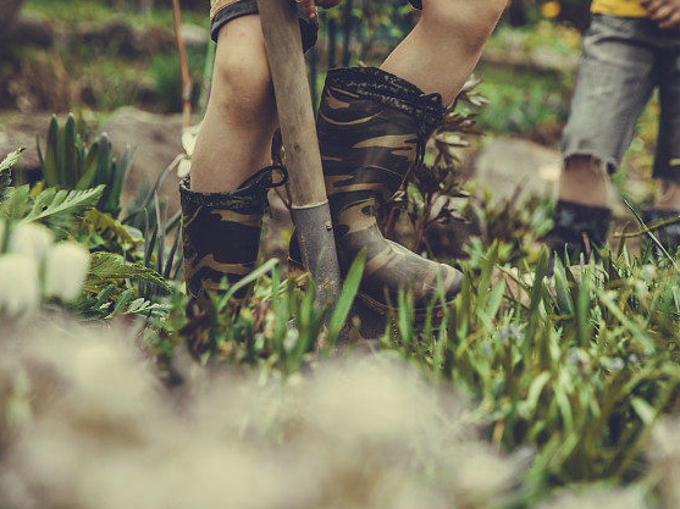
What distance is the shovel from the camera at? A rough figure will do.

About 1.0m.

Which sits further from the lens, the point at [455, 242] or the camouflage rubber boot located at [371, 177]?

The point at [455, 242].

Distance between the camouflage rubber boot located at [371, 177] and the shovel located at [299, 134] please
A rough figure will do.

About 0.1m.

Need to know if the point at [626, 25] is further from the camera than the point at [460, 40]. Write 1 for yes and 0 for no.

1

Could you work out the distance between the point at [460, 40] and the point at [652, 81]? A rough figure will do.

About 0.5m.

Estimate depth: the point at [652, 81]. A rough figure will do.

About 1.5m.

